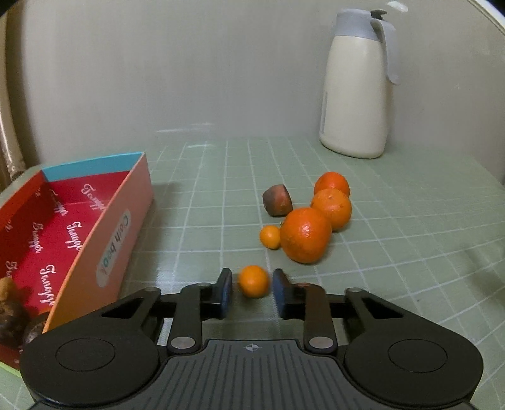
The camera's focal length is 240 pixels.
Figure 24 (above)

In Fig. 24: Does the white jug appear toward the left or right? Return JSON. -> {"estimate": "right"}
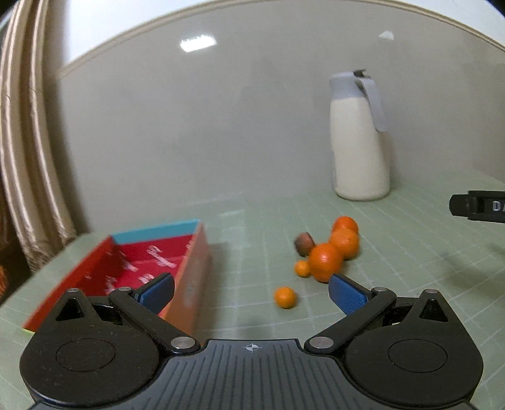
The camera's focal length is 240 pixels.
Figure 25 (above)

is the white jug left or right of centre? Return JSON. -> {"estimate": "right"}
